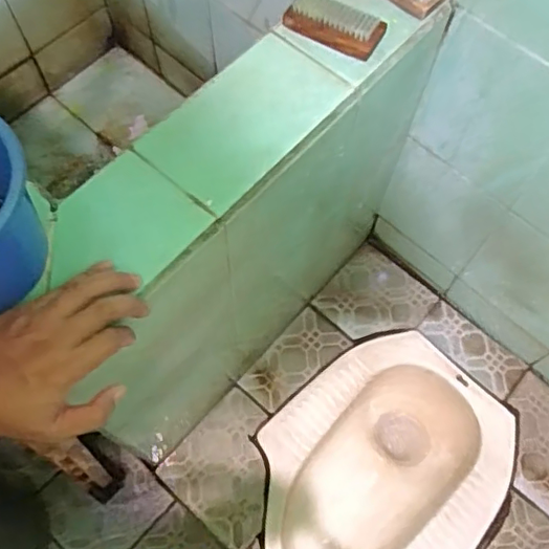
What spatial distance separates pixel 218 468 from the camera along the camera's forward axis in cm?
105.0

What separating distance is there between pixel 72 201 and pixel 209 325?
23.5 cm

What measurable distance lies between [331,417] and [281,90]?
662 mm

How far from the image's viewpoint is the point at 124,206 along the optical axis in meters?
0.550

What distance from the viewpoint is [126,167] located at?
56.1cm

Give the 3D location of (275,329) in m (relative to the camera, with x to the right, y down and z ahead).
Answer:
(0.001, 0.100, 1.100)

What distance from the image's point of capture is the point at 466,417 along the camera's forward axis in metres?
1.119

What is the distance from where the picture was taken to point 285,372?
1.116 meters

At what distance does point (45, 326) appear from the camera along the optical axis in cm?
45.9

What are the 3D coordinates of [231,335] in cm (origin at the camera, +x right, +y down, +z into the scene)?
(-6.0, 8.4, 83.3)

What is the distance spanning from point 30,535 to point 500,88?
1.109m

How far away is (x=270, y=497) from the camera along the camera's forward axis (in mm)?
1024

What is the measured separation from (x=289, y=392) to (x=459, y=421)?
1.075 ft

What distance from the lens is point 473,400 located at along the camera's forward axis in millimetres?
1105

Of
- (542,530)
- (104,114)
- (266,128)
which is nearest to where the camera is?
(266,128)

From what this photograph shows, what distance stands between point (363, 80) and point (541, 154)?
0.287 metres

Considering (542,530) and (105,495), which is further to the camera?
(105,495)

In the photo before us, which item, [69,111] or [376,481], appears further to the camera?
[69,111]

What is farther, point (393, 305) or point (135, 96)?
point (135, 96)

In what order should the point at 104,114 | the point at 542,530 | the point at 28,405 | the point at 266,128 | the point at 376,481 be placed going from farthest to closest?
the point at 104,114
the point at 376,481
the point at 542,530
the point at 266,128
the point at 28,405

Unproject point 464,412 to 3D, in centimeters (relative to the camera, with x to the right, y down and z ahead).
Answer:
(35.8, 25.8, 112.2)

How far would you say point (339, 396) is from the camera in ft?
3.595

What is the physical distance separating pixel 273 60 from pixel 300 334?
0.626 m
